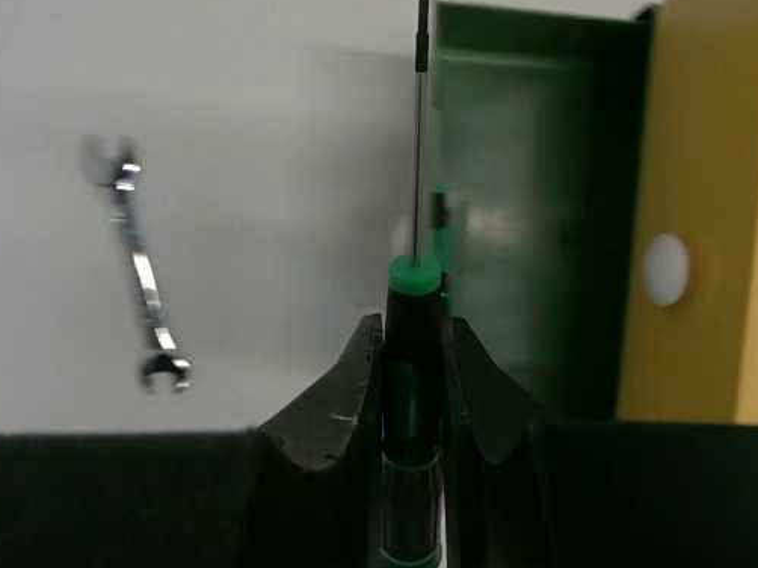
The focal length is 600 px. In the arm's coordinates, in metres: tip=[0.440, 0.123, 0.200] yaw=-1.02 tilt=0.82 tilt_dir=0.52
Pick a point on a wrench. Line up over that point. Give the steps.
Wrench: pixel (115, 174)
Spot straight below the gripper: (411, 328)
Error right in the image ≈ -0.168 m
Error up in the image ≈ 0.055 m
Image right, in the arm's axes = (cos(yaw), sin(yaw)) = (cos(-1.02), sin(-1.02)) = (0.523, -0.852)
Image up, in the arm's axes = (-sin(yaw), cos(yaw)) = (0.852, 0.523)
Move = error right × image right + error up × image up = -0.168 × (0.523, -0.852) + 0.055 × (0.852, 0.523) = (-0.041, 0.172) m
Target = tip + move = (0.440, 0.123) + (-0.041, 0.172) = (0.399, 0.295) m
Length of the move = √((-0.041)² + 0.172²) = 0.177 m
Lined up before moving (within 0.02 m)? 0.177 ≥ 0.02, so no
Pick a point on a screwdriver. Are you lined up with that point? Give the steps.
Screwdriver: pixel (409, 556)
Spot straight below the gripper: (411, 328)
Error right in the image ≈ -0.001 m
Error up in the image ≈ -0.049 m
Image right, in the arm's axes = (cos(yaw), sin(yaw)) = (cos(-1.02), sin(-1.02)) = (0.523, -0.852)
Image up, in the arm's axes = (-sin(yaw), cos(yaw)) = (0.852, 0.523)
Move = error right × image right + error up × image up = -0.001 × (0.523, -0.852) + (-0.049) × (0.852, 0.523) = (-0.042, -0.025) m
Target = tip + move = (0.440, 0.123) + (-0.042, -0.025) = (0.398, 0.098) m
Length of the move = √((-0.042)² + (-0.025)²) = 0.049 m
Lined up (within 0.02 m)? 0.049 ≥ 0.02, so no
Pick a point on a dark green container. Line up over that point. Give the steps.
Dark green container: pixel (535, 91)
Spot straight below the gripper: (411, 328)
Error right in the image ≈ 0.063 m
Error up in the image ≈ 0.088 m
Image right, in the arm's axes = (cos(yaw), sin(yaw)) = (cos(-1.02), sin(-1.02)) = (0.523, -0.852)
Image up, in the arm's axes = (-sin(yaw), cos(yaw)) = (0.852, 0.523)
Move = error right × image right + error up × image up = 0.063 × (0.523, -0.852) + 0.088 × (0.852, 0.523) = (0.108, -0.008) m
Target = tip + move = (0.440, 0.123) + (0.108, -0.008) = (0.548, 0.115) m
Length of the move = √(0.108² + (-0.008)²) = 0.108 m
Lined up before moving (within 0.02 m)? 0.108 ≥ 0.02, so no
